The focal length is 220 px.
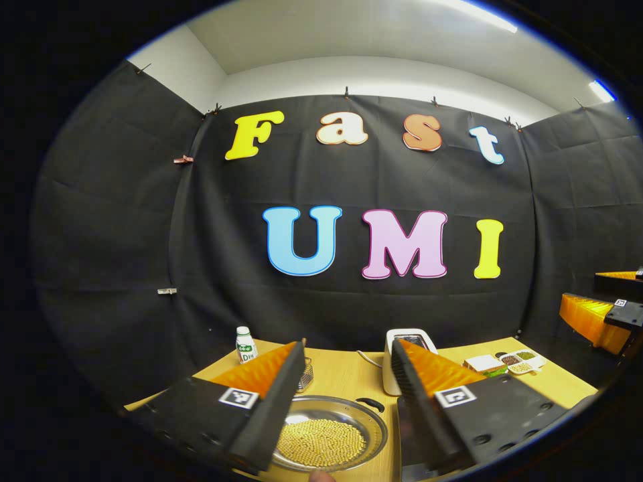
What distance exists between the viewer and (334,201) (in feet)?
2.878

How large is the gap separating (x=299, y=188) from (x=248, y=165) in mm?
313

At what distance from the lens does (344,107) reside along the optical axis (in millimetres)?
939

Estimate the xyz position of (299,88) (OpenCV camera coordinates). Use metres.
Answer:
(-0.175, -1.074, 1.004)

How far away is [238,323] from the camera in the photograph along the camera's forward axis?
2.842 ft

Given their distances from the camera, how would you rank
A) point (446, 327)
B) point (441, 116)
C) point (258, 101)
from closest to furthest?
point (446, 327) < point (441, 116) < point (258, 101)

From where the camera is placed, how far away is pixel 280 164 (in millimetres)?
926

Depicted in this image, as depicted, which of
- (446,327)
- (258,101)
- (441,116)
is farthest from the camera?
(258,101)

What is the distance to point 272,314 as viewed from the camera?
33.81 inches

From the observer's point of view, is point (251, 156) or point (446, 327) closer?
point (446, 327)

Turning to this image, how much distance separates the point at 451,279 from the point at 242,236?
3.036 ft

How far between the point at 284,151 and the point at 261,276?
2.149ft

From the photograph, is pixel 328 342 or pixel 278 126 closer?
pixel 328 342

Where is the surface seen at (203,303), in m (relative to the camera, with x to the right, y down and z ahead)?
(-0.577, 0.333, 0.881)

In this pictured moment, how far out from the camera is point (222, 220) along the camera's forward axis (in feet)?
3.032

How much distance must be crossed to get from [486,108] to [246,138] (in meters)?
1.486

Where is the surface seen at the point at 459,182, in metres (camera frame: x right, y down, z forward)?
(0.626, -0.314, 0.802)

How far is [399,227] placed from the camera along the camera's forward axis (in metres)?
0.832

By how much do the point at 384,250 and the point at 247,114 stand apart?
1.149 m

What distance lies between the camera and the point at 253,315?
2.830 ft

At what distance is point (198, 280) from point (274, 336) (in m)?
0.468

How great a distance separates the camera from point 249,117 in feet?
3.263

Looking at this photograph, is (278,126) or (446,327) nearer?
(446,327)
